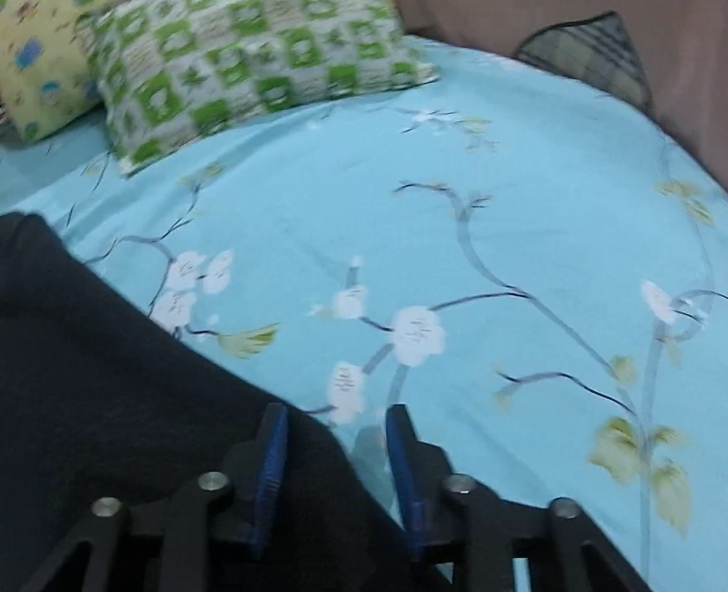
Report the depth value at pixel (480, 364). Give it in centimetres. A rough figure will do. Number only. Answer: 15
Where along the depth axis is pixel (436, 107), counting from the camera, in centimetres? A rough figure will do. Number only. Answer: 31
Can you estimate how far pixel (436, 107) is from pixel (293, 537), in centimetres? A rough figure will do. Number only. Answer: 35
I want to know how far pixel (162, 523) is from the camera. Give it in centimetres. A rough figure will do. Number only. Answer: 6
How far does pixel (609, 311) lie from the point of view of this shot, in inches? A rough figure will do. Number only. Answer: 7
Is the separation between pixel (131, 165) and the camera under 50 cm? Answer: yep
